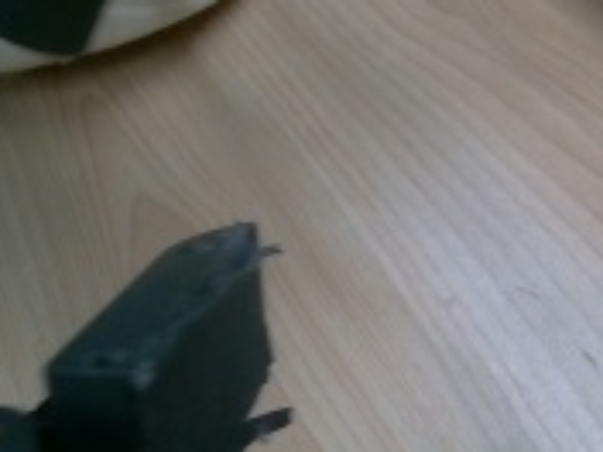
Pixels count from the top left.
Give me the direct distance from the surface at (409, 371) to the surface at (197, 320). Use millimetres. Digits only. 127
Can you measure the surface at (495, 344) to the surface at (392, 224)? Use millimetres. Digits only. 51
does the surface at (495, 344) sit closer to the lens than the surface at (197, 320) does no
Need the closer of the surface at (323, 56) and the surface at (409, 371) to the camera. surface at (409, 371)
